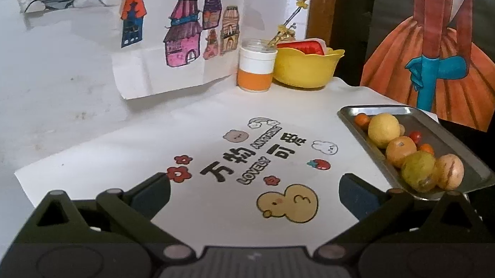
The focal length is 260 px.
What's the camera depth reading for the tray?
33.2 centimetres
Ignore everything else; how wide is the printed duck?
6.2 centimetres
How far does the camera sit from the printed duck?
25.7 centimetres
